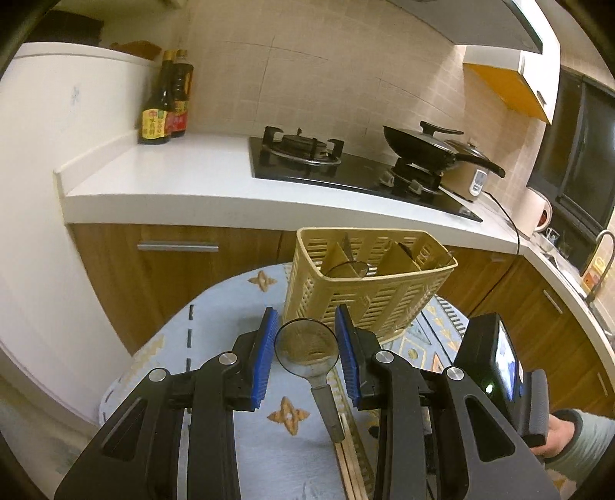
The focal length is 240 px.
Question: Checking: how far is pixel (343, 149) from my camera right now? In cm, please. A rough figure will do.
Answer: 91

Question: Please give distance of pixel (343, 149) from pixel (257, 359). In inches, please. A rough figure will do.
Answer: 38

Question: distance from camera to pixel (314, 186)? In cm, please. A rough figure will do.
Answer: 42

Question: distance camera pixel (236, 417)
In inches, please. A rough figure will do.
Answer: 8

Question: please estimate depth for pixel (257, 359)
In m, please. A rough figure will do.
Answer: 0.08

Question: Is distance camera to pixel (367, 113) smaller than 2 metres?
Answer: Yep

